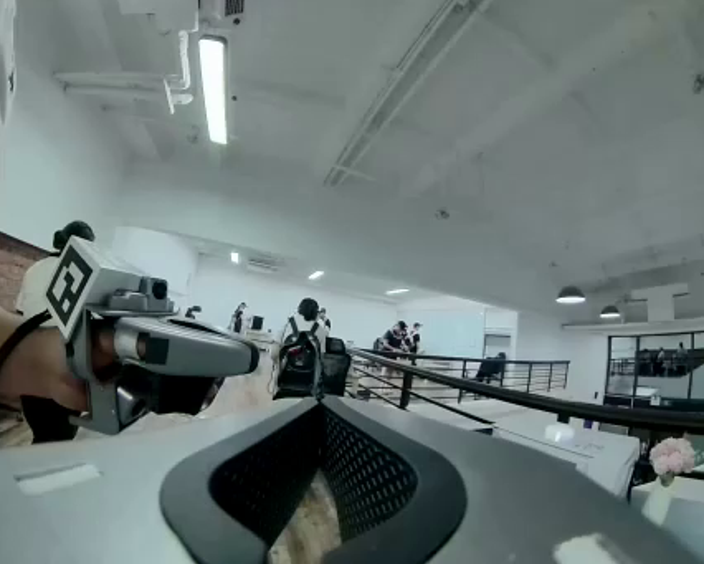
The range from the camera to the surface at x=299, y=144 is 2878 mm.
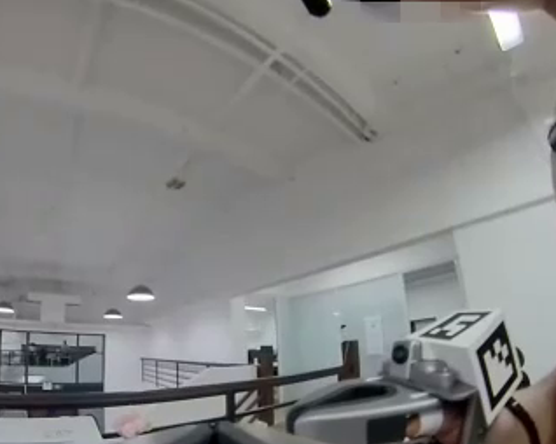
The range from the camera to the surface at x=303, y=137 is 3295 mm.
